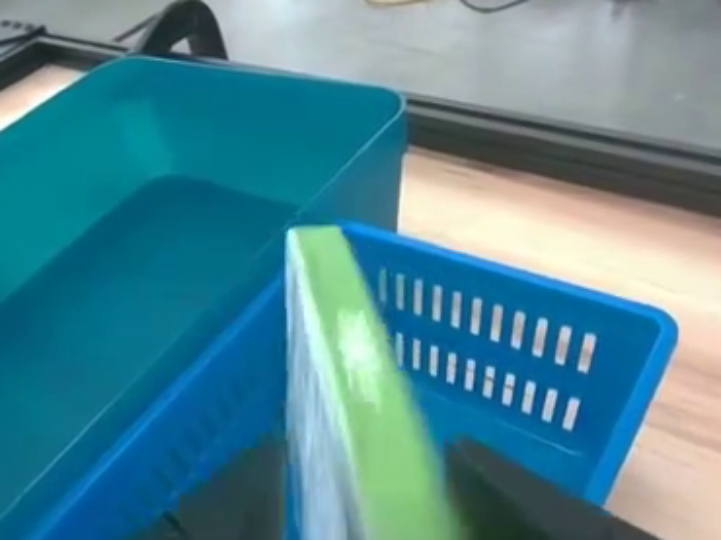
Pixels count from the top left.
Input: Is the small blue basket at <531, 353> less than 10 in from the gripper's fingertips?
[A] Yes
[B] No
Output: [A] Yes
